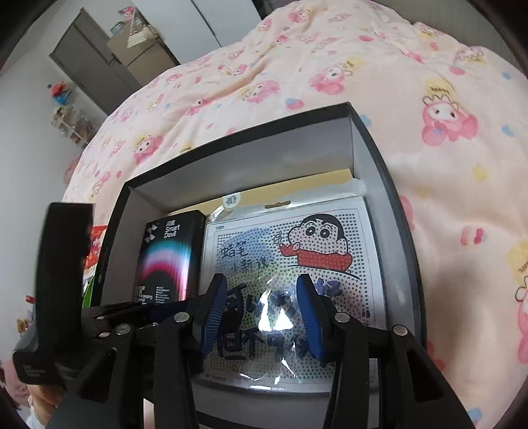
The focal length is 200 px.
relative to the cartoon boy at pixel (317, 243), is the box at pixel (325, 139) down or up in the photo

Up.

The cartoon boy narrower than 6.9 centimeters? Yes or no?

Yes.

